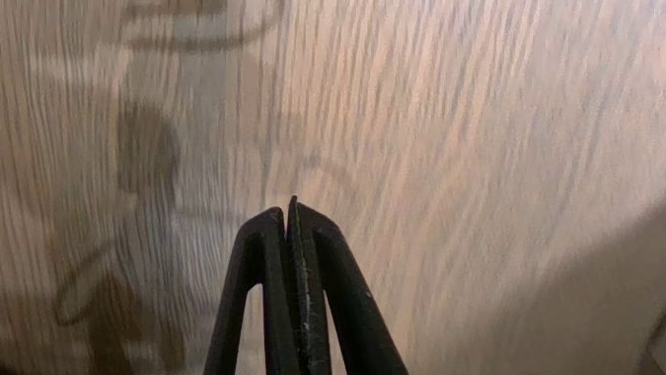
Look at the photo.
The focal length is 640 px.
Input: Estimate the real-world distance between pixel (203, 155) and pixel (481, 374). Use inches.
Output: 12.1in
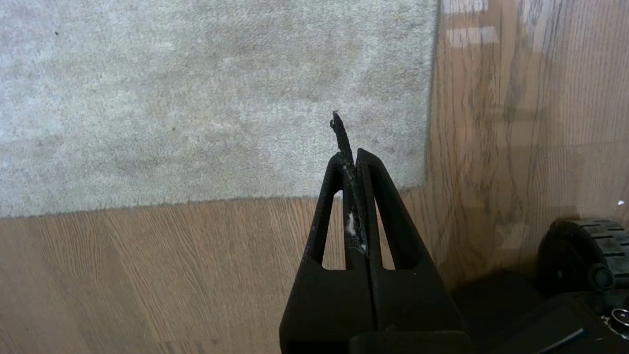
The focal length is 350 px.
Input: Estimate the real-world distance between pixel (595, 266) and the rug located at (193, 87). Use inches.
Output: 21.3in
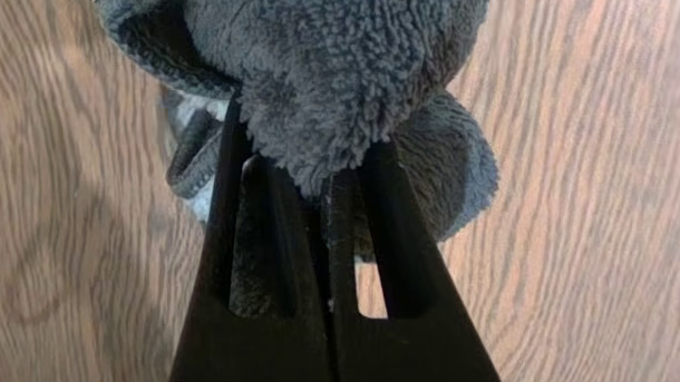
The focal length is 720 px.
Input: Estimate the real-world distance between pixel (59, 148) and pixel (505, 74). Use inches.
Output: 7.9in
